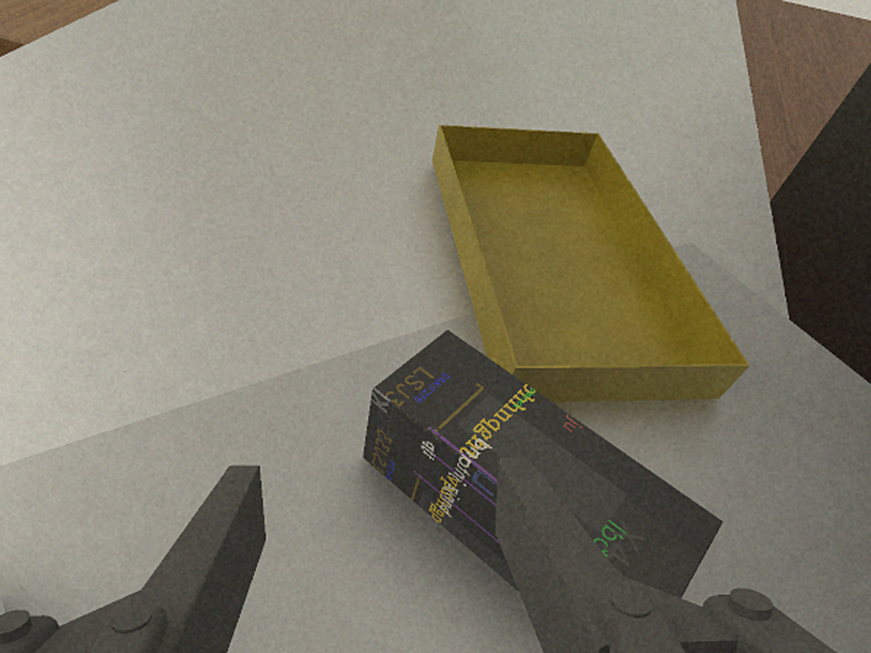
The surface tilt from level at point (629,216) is 90°.
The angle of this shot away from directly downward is 46°.
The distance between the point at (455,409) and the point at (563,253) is 27.2 centimetres.
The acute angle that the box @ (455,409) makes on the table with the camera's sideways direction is 39°.
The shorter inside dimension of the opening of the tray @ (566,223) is 16.2 centimetres.
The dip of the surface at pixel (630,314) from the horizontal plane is 0°.
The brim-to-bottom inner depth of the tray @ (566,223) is 3.5 centimetres.
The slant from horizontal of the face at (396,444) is 90°.
